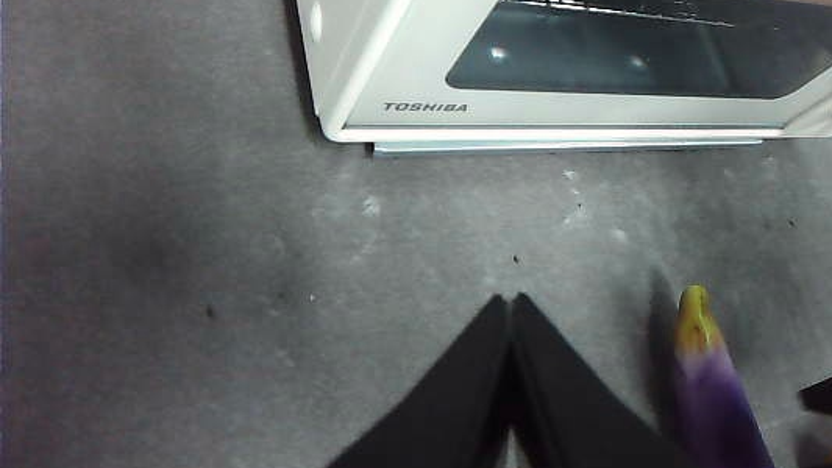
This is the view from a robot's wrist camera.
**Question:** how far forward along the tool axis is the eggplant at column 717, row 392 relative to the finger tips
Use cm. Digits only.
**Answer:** 17.5

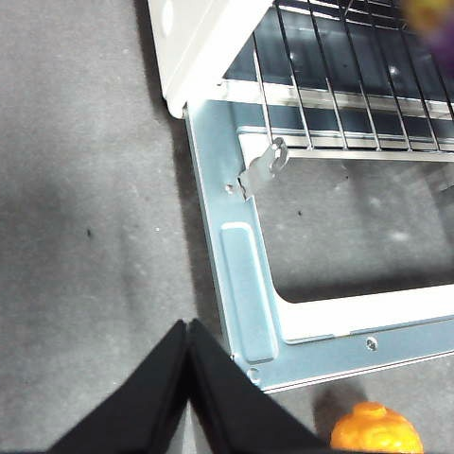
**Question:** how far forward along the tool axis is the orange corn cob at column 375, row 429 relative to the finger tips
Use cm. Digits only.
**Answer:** 6.9

